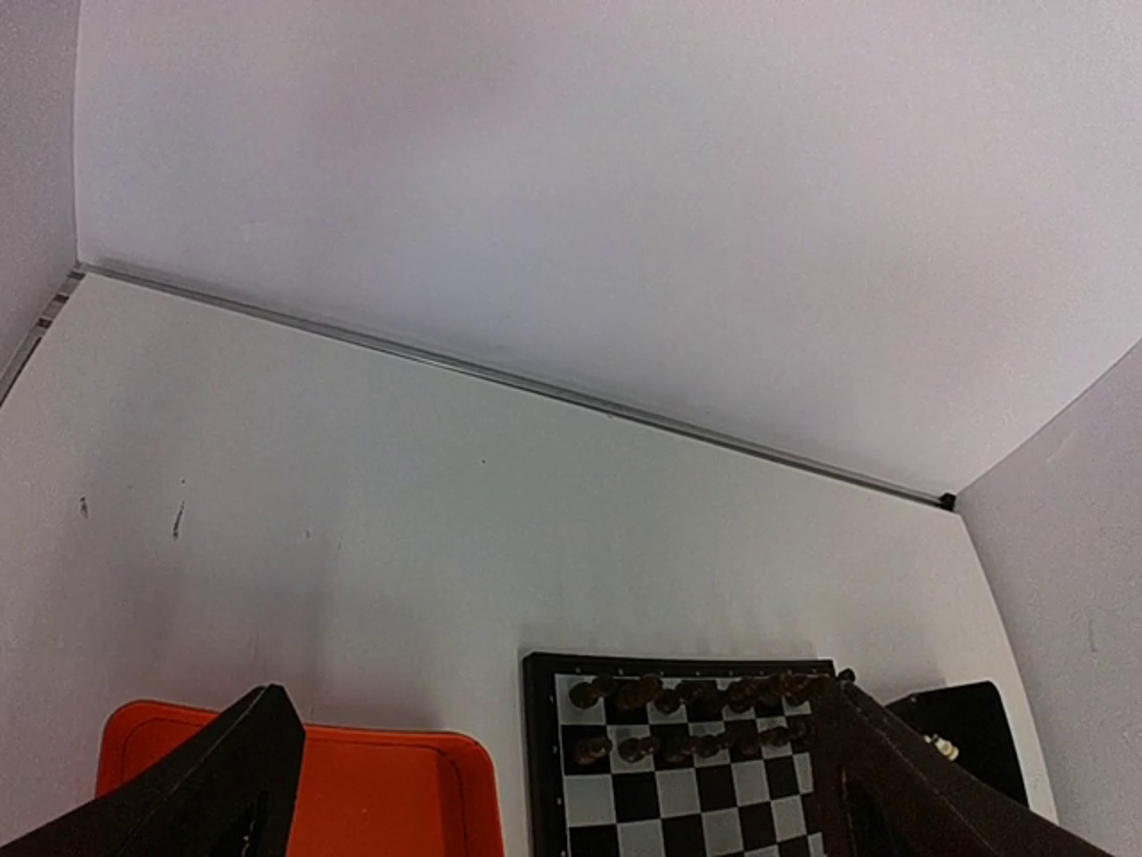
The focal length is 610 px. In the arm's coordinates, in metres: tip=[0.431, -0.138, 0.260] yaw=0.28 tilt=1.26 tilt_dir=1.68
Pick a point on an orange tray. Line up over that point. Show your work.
Orange tray: at (382, 793)
Where the gripper would land: (332, 823)
Error right in the image ≈ 0.024 m
Error up in the image ≈ 0.022 m
Image right, in the arm's axes = (cos(yaw), sin(yaw)) = (cos(0.28), sin(0.28)) = (0.961, 0.276)
Image up, in the arm's axes = (-sin(yaw), cos(yaw)) = (-0.276, 0.961)
Move = error right * image right + error up * image up = 0.024 * (0.961, 0.276) + 0.022 * (-0.276, 0.961) = (0.017, 0.028) m
Goal = tip + move = (0.431, -0.138) + (0.017, 0.028) = (0.448, -0.110) m
Distance to move = sqrt(0.017^2 + 0.028^2) = 0.033 m
Lined up before the move (within 0.02 m)? 0.033 >= 0.02, so no
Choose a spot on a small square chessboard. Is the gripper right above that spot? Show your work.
Small square chessboard: at (727, 804)
Where the gripper would land: (332, 823)
Error right in the image ≈ 0.245 m
Error up in the image ≈ 0.026 m
Image right, in the arm's axes = (cos(yaw), sin(yaw)) = (cos(0.28), sin(0.28)) = (0.961, 0.276)
Image up, in the arm's axes = (-sin(yaw), cos(yaw)) = (-0.276, 0.961)
Move = error right * image right + error up * image up = 0.245 * (0.961, 0.276) + 0.026 * (-0.276, 0.961) = (0.228, 0.093) m
Goal = tip + move = (0.431, -0.138) + (0.228, 0.093) = (0.659, -0.045) m
Distance to move = sqrt(0.228^2 + 0.093^2) = 0.246 m
Lined up (within 0.02 m)? 0.246 >= 0.02, so no
